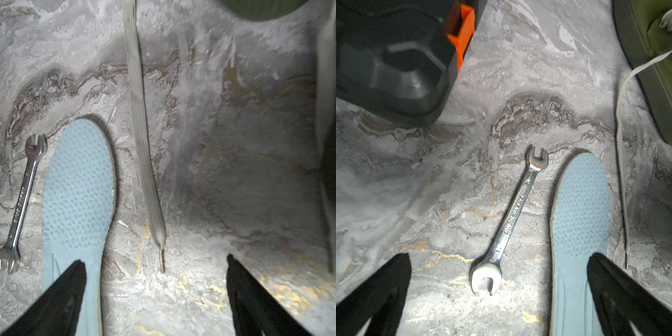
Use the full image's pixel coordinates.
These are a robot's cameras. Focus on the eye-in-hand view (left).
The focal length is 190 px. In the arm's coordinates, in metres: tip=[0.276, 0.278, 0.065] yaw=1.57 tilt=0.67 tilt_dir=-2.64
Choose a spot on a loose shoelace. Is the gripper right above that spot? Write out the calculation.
Loose shoelace: at (143, 145)
Where the gripper would land: (184, 241)
Offset right in the picture ≈ -0.034 m
Offset up in the picture ≈ 0.073 m
Picture right, in the arm's axes = (cos(yaw), sin(yaw)) = (cos(1.57), sin(1.57)) = (0.001, 1.000)
Picture up, in the arm's axes = (-sin(yaw), cos(yaw)) = (-1.000, 0.001)
Move = offset right × picture right + offset up × picture up = -0.034 × (0.001, 1.000) + 0.073 × (-1.000, 0.001) = (-0.073, -0.034) m
Target = tip + move = (0.276, 0.278) + (-0.073, -0.034) = (0.203, 0.244) m
Distance to move = √((-0.073)² + (-0.034)²) = 0.081 m
Lined up (within 0.02 m)? 0.081 ≥ 0.02, so no
